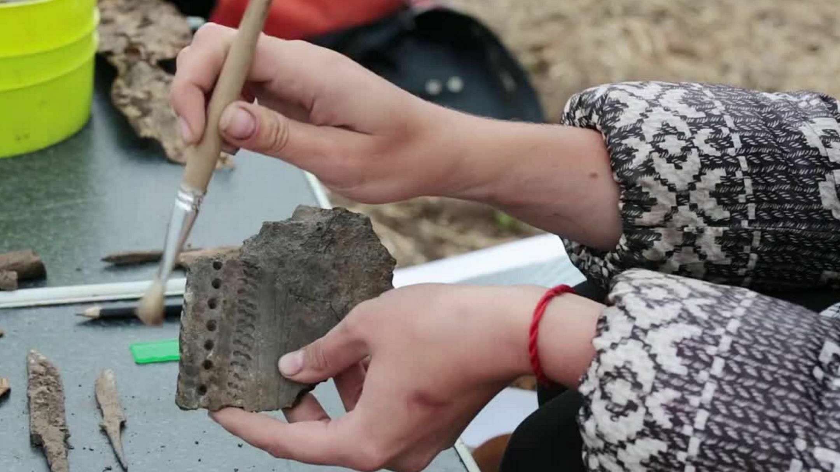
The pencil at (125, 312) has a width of 0.7 cm.
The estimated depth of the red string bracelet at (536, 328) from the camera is 82.4 cm.
